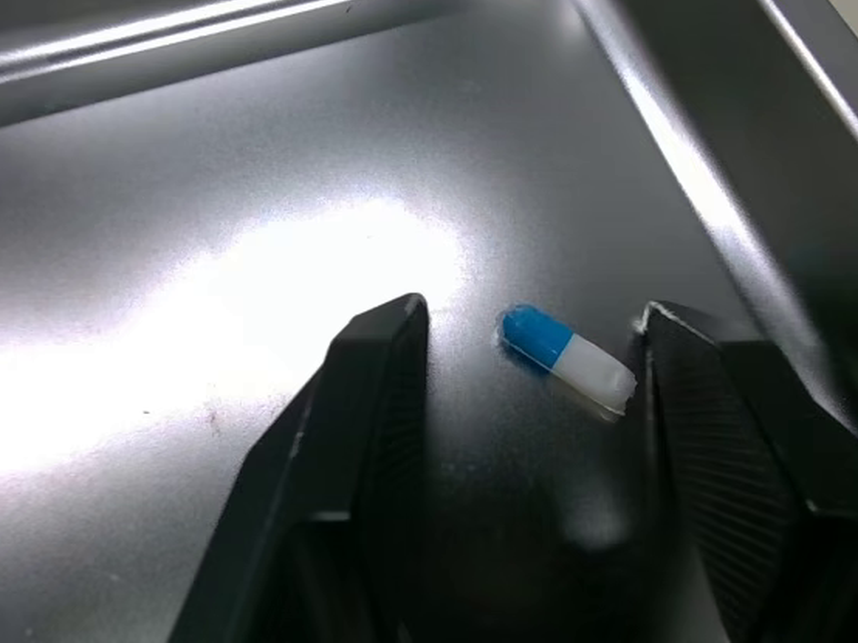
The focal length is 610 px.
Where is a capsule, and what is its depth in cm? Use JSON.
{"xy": [530, 332], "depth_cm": 10.0}
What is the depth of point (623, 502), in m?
0.09
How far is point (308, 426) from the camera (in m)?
0.07
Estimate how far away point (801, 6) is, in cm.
10.8
